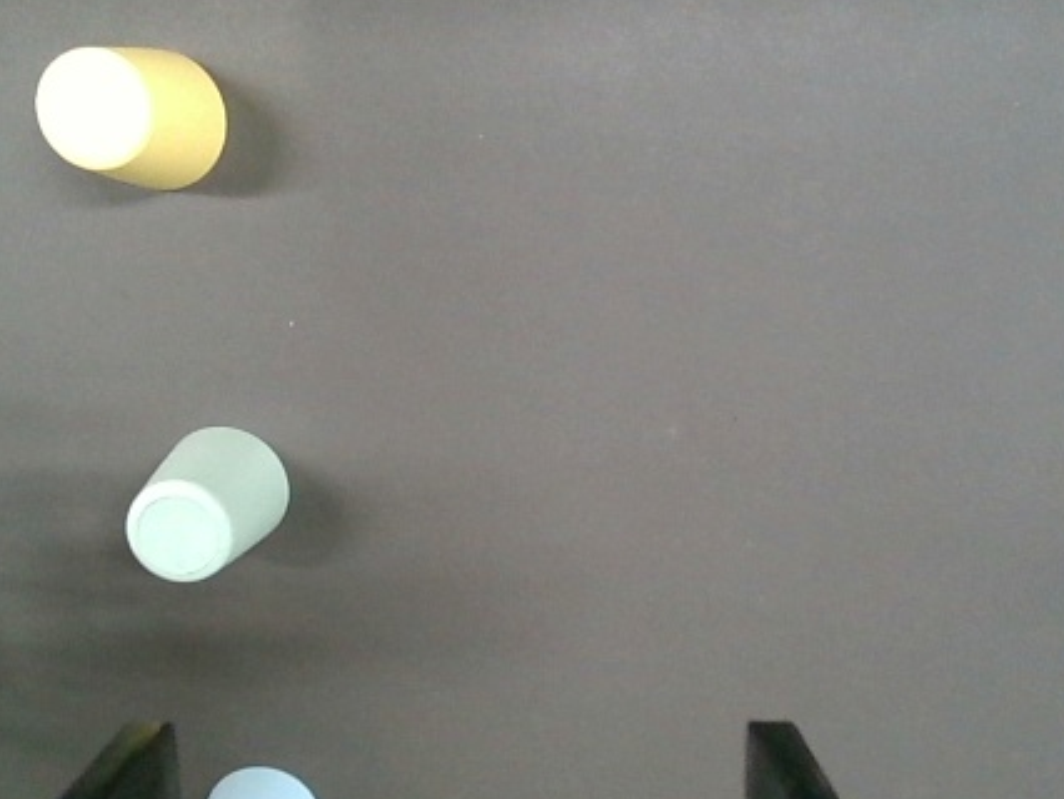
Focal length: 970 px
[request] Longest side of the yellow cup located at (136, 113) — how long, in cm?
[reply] Roughly 10.0 cm.
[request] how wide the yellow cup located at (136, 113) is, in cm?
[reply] Roughly 6.5 cm.
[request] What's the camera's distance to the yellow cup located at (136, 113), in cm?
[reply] Roughly 45.4 cm.
